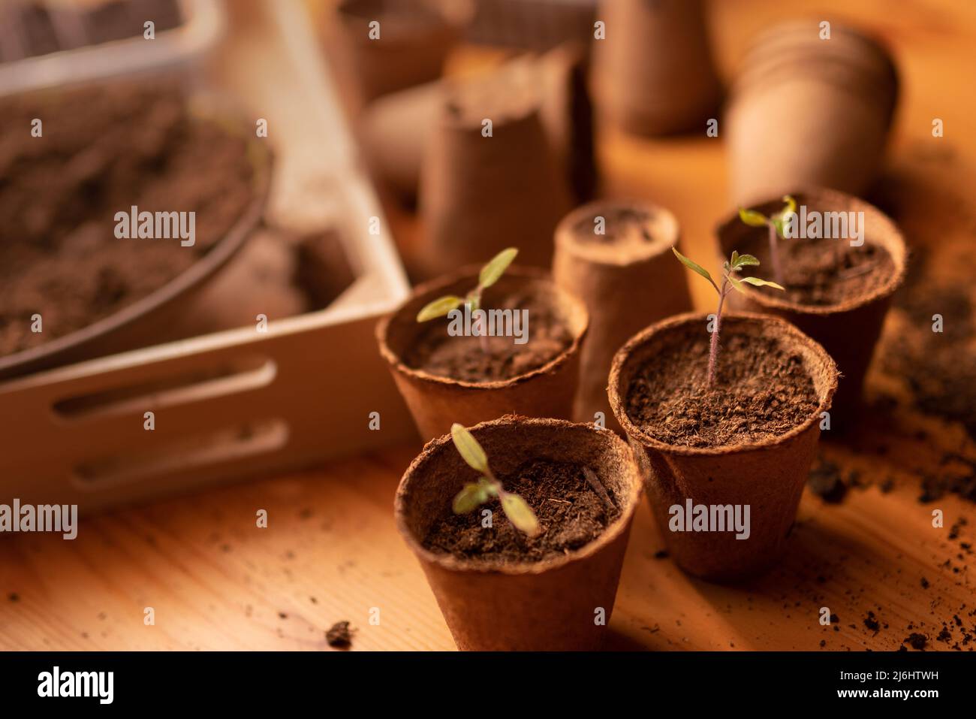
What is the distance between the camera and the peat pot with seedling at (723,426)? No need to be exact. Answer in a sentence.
The distance between the lens and the peat pot with seedling at (723,426) is 46 centimetres.
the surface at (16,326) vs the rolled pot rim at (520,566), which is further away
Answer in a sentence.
As for the surface at (16,326) and the rolled pot rim at (520,566), the farther away is the surface at (16,326).
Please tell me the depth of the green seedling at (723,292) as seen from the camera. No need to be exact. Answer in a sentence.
From the look of it, the green seedling at (723,292) is 46 centimetres from the camera.
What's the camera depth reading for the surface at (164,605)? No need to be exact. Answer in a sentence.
The surface at (164,605) is at a depth of 51 centimetres.
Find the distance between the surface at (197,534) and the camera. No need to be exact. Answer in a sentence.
The range from the camera to the surface at (197,534) is 54 centimetres.
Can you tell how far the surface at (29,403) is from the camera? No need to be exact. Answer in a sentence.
The camera depth at the surface at (29,403) is 53 centimetres.
